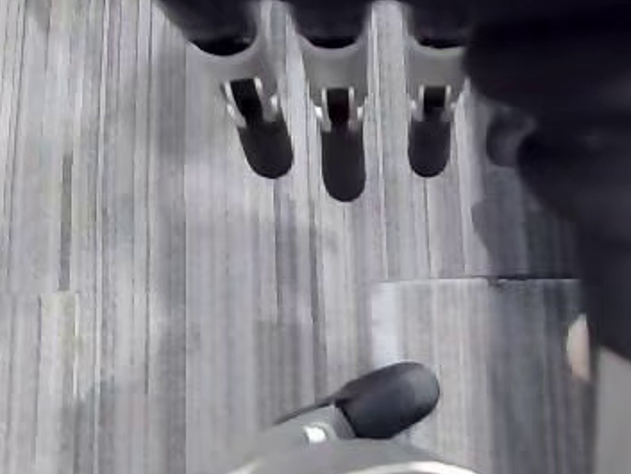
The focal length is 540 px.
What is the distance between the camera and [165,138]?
65.0 centimetres

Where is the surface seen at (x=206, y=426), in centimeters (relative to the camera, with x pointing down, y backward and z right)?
(20.4, -59.1, -11.5)

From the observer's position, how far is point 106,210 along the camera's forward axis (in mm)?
643

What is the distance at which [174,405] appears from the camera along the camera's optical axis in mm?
603

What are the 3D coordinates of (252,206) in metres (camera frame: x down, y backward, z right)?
(-0.034, -0.631, -0.068)

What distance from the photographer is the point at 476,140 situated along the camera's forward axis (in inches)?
24.48

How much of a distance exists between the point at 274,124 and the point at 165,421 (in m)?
0.518

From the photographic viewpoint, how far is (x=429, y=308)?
0.600 meters

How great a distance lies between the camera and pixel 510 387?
57.8 centimetres

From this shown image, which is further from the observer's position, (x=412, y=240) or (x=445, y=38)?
(x=412, y=240)

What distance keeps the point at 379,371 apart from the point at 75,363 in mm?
330

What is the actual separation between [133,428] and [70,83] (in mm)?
393

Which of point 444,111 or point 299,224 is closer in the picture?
point 444,111

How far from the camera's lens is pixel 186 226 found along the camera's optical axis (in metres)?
0.634

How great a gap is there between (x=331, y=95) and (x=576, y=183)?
0.114 meters

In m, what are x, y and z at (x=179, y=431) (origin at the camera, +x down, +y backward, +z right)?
(0.210, -0.596, -0.143)

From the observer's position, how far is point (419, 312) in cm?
60.0

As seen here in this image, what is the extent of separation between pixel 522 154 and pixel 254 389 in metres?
0.564

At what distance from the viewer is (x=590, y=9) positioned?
0.159 ft

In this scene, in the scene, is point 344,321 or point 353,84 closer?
point 353,84

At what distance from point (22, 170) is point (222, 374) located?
319 mm
